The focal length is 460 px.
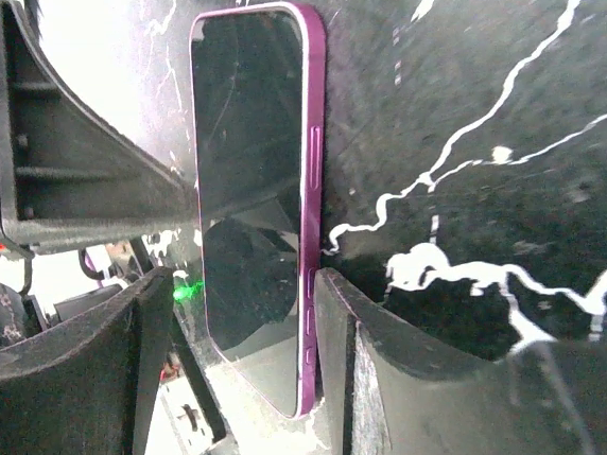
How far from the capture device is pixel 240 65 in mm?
150

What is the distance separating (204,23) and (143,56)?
0.277 feet

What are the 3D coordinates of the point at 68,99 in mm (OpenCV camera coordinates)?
(-96, -52, 179)

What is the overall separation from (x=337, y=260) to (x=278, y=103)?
0.05m

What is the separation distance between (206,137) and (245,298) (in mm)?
66

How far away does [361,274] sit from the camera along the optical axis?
0.461 ft

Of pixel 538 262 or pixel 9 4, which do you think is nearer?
pixel 538 262

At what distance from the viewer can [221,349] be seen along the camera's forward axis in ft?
0.71

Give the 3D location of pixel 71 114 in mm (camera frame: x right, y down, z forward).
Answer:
(-96, -47, 182)

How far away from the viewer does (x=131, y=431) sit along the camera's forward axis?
0.10 meters

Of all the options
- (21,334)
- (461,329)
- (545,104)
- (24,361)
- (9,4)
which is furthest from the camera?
(21,334)

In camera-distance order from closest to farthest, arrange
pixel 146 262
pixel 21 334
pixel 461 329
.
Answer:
pixel 461 329 < pixel 21 334 < pixel 146 262

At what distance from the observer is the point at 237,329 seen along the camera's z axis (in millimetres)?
198

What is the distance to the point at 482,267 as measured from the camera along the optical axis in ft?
0.35

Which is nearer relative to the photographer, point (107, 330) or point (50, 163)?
point (107, 330)

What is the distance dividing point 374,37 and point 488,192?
0.155 ft

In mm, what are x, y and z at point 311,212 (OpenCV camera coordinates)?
(2, -5, 145)

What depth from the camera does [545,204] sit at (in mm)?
93

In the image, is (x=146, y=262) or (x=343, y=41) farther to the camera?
(x=146, y=262)

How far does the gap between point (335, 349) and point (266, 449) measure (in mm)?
146

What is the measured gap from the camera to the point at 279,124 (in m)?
0.14

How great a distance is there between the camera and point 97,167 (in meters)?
0.18

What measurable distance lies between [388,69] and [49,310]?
27.8 centimetres
